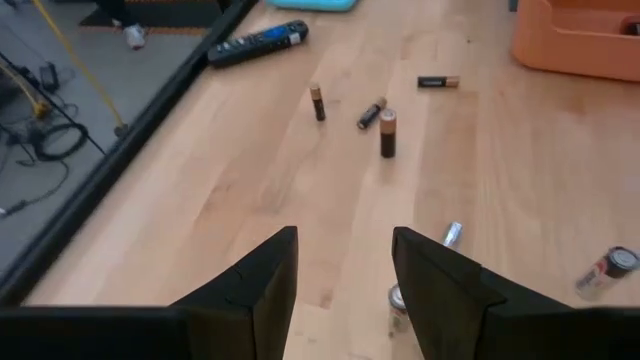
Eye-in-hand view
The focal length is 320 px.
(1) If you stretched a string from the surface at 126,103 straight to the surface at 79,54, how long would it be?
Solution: 0.9 m.
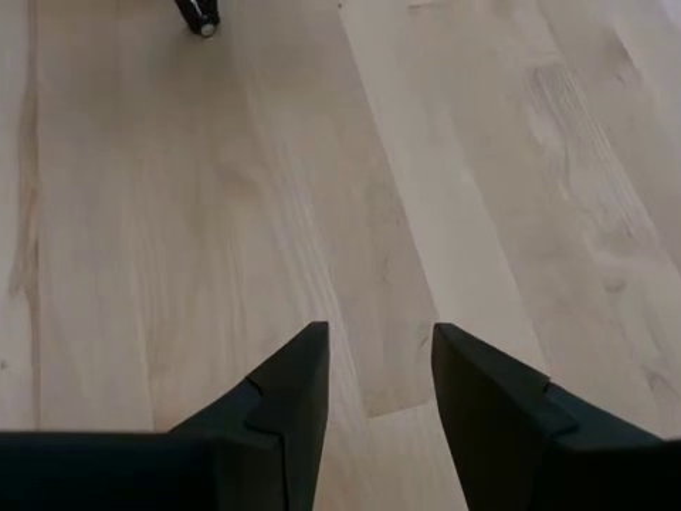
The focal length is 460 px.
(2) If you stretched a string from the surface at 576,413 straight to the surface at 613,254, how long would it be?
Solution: 0.2 m.
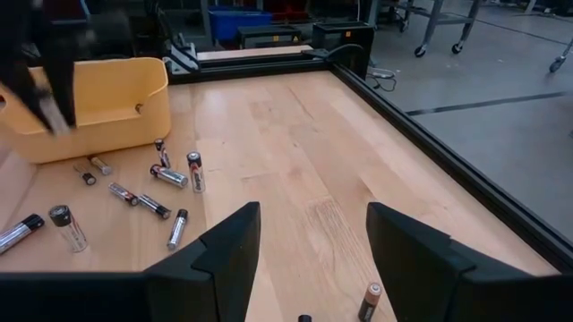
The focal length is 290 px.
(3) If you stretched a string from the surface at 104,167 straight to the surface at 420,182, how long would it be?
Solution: 0.4 m.
